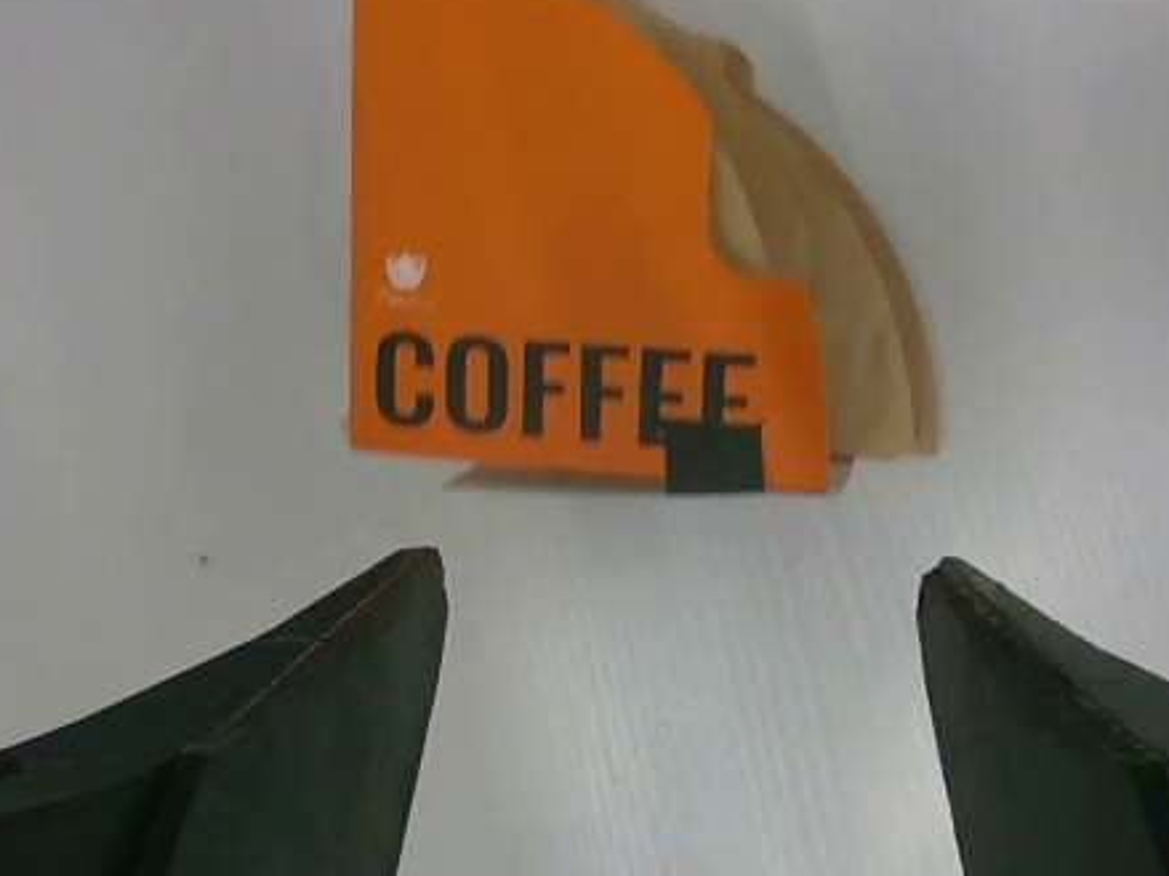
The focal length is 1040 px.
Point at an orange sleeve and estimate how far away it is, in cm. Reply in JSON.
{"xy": [563, 264], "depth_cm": 24.8}
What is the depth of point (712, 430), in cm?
24.6
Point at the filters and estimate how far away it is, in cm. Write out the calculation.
Pixel: (842, 280)
Opposite edges: (355, 190), (861, 197)
Size in the image = sqrt((861 - 355)^2 + (197 - 190)^2) = 506 px
Actual size ≈ 13.5 cm
Depth = focal length * actual size / size in the image = 1040 * 13.5 / 506 = 27.7 cm
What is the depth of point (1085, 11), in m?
0.273
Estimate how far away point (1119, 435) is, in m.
0.281
